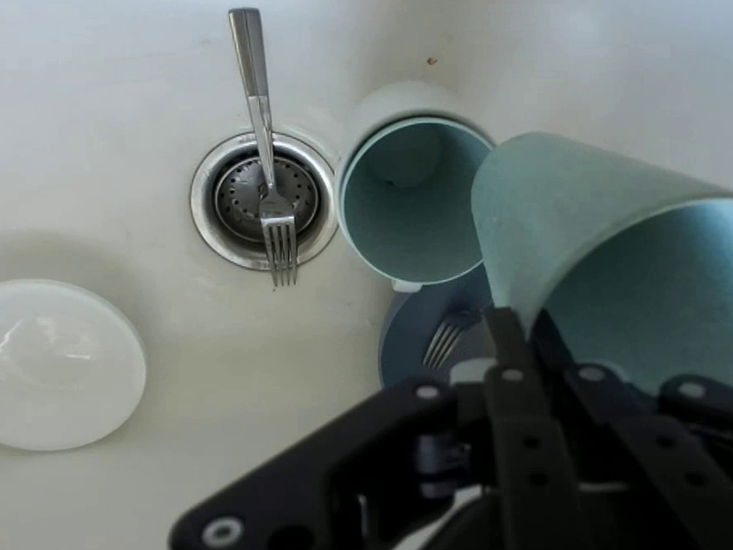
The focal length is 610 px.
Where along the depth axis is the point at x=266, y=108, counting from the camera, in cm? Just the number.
43.2
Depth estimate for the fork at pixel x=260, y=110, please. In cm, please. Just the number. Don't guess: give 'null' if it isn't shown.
43.2
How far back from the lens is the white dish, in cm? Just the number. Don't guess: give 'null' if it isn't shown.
47.0
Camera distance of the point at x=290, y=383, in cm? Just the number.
53.8
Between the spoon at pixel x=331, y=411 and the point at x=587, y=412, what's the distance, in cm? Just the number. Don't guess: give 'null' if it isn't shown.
null
